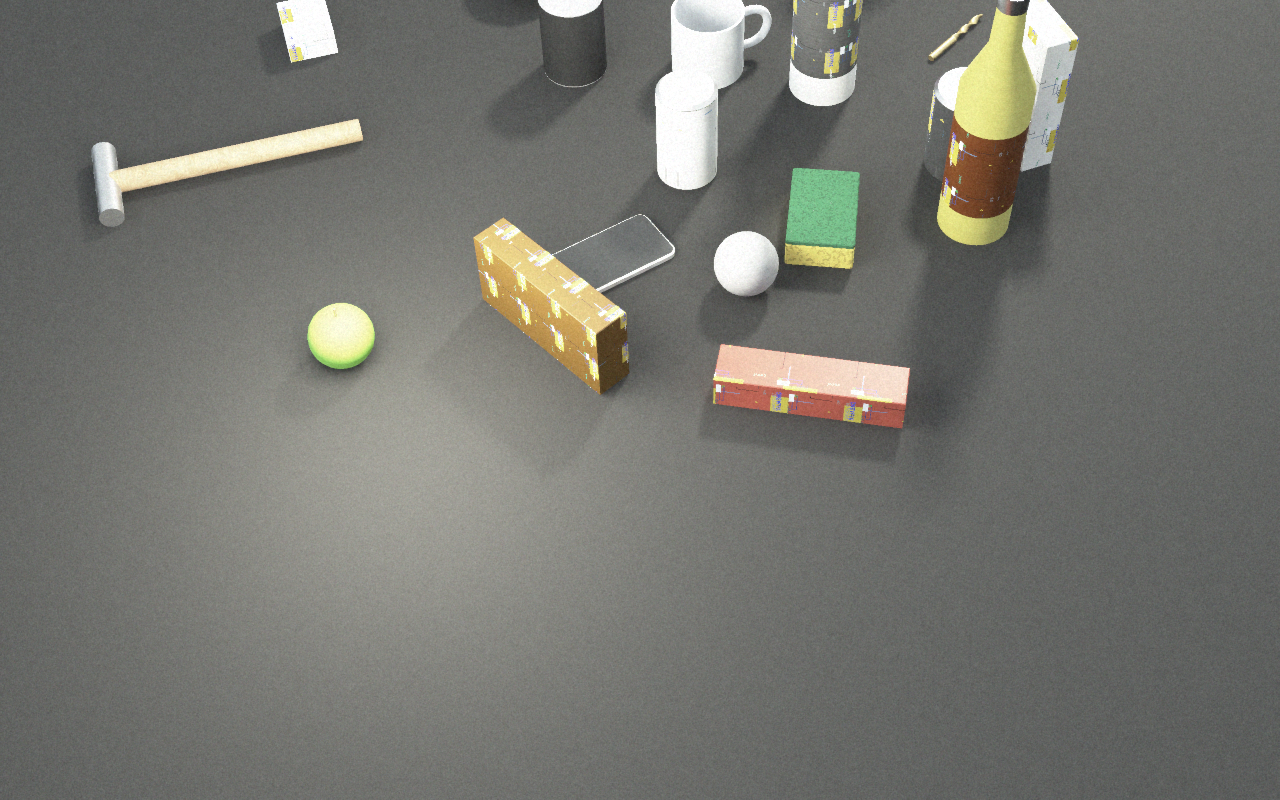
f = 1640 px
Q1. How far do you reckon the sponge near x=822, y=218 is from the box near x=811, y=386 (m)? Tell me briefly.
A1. 0.23 m

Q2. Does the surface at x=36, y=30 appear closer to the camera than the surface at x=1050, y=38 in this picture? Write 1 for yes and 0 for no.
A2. 0

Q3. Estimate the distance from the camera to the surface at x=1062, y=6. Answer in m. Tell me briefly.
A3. Somewhere near 1.98 m.

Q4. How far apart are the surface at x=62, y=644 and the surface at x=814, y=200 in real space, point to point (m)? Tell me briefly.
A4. Straight line: 0.87 m.

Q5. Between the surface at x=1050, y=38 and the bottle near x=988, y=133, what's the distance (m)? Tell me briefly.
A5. Estimated: 0.14 m.

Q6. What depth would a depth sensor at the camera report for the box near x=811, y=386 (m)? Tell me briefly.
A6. It's about 1.57 m away.

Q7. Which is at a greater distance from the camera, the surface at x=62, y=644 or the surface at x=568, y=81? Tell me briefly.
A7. The surface at x=568, y=81 is deeper.

